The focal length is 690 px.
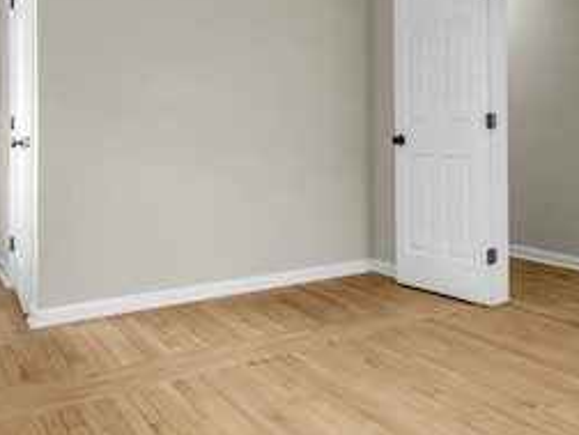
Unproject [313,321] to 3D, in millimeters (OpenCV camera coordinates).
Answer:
(154, 538, 3813)

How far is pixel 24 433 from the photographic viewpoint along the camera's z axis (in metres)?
2.65

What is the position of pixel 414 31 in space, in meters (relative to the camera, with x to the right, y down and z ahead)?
(0.79, -1.18, 4.19)

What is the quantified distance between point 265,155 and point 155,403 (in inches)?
79.9

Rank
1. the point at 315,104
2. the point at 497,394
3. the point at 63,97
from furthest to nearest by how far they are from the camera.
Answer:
the point at 315,104 → the point at 63,97 → the point at 497,394

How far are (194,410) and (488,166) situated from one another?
6.72 ft

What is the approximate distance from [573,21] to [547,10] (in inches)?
10.9

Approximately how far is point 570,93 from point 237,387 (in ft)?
10.4

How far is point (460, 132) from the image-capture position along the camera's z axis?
3.93 m

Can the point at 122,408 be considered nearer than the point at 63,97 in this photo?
Yes

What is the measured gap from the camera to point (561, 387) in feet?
8.81

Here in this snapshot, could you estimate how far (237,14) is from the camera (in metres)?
4.32

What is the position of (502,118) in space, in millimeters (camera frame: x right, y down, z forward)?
(1216, -563, 3764)

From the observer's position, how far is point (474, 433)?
237 cm

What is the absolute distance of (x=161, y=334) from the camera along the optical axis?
3718 mm

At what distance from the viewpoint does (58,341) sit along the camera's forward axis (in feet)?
12.1

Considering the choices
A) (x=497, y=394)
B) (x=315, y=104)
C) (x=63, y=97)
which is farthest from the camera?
(x=315, y=104)

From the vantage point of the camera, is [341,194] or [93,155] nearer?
[93,155]

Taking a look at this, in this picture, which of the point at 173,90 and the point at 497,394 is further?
the point at 173,90

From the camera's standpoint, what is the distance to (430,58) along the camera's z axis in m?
4.09

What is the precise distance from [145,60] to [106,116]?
383mm

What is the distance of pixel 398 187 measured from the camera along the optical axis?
14.7 feet

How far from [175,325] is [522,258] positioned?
2701 millimetres
